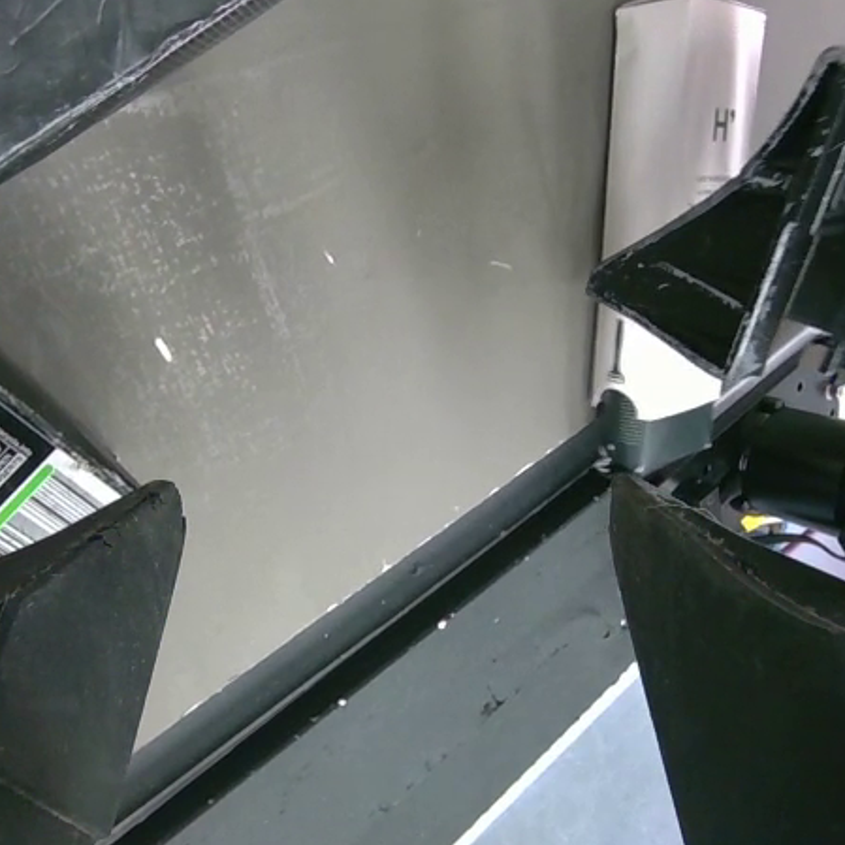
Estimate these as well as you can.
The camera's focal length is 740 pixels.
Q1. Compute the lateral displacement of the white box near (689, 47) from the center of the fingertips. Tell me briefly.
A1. About 10.9cm to the right, I think.

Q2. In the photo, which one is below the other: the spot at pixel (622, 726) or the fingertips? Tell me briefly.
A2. The spot at pixel (622, 726) appears below the fingertips in the photo.

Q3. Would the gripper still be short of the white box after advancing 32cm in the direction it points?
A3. nope

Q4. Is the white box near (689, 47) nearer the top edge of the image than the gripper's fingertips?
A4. Yep.

